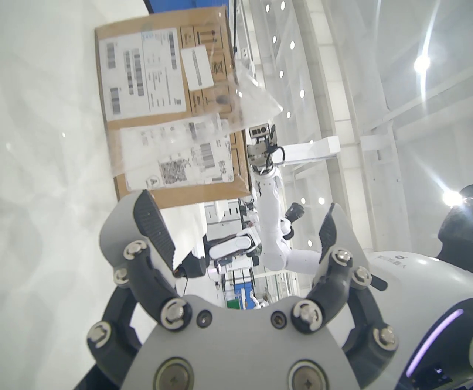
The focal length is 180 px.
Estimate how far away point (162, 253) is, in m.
0.091
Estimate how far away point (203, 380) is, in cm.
4.4
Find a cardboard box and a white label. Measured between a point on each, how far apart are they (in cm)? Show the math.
Cardboard box: at (158, 88), depth ≈ 20.2 cm
White label: at (140, 65), depth ≈ 19.9 cm
Offset across the image ≈ 3.5 cm
Depth offset = 20.2 - 19.9 = 0.3 cm
Straight-line distance = √(offset across the image² + depth offset²) = √(3.5² + 0.3²) = 3.5 cm
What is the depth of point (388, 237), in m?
4.904
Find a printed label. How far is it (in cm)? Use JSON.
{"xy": [206, 163], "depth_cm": 21.3}
